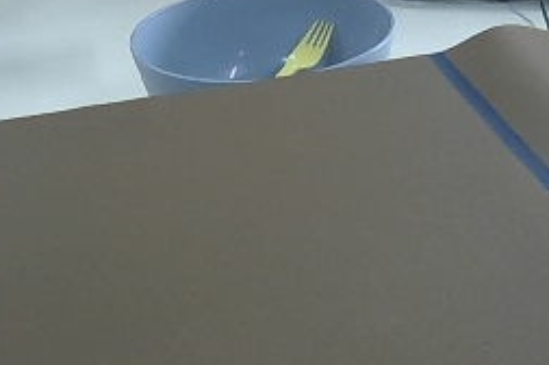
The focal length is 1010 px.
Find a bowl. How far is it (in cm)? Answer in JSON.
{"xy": [226, 38], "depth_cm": 80.9}
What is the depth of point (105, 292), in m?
0.47
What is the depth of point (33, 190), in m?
0.56
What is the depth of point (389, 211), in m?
0.51
